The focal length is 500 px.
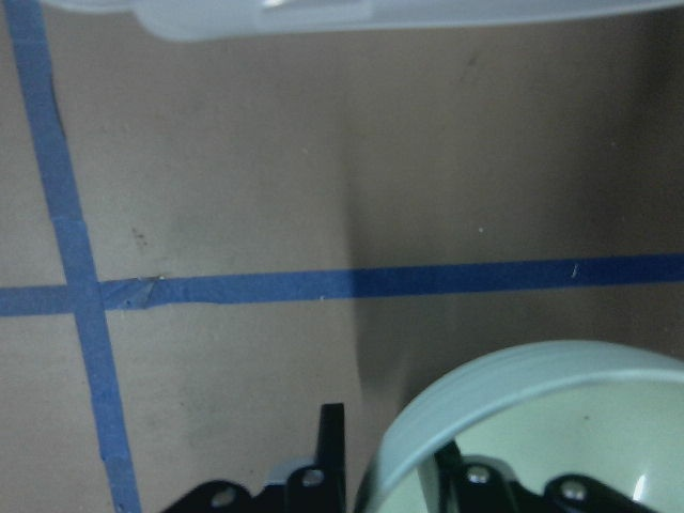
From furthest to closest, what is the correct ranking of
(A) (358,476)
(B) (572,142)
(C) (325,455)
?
(A) (358,476) → (B) (572,142) → (C) (325,455)

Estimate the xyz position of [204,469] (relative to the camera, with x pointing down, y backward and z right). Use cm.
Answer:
(7.8, -18.2, -5.1)

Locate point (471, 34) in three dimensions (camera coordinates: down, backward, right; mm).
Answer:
(-64, -142, 37)

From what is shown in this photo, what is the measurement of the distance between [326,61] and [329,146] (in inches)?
0.95

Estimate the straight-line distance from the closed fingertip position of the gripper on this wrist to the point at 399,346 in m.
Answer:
0.029

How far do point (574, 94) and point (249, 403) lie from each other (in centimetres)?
14.5

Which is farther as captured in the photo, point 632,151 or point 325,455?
point 632,151

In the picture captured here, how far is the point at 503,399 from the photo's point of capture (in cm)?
12.7

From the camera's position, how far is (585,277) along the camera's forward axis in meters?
0.164

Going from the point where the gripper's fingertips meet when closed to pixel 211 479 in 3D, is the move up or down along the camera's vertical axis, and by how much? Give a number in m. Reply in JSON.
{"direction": "down", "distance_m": 0.025}

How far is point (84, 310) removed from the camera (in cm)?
16.3

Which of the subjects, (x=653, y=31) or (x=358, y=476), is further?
(x=358, y=476)

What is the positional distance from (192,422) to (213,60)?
4.78 inches

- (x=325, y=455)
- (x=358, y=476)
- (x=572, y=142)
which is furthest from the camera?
(x=358, y=476)

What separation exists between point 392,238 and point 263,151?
4.9 cm

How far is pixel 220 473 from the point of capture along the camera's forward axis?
0.600 ft

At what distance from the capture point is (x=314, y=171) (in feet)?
0.500

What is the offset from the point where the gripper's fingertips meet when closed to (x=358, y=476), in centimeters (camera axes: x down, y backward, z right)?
(2.4, -2.4, -0.6)

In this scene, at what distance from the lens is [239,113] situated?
0.147m

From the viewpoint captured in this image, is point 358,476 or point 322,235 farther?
point 358,476

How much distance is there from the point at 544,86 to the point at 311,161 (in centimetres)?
7.3

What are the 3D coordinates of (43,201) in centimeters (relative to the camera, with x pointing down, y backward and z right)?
(-1.7, -15.3, -9.3)

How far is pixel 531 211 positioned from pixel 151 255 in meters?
0.122

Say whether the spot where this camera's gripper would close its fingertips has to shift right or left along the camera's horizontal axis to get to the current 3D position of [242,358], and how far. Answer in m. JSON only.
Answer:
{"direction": "left", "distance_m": 0.047}

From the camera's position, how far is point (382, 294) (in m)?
0.164

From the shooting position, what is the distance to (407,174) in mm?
153

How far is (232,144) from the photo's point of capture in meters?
0.150
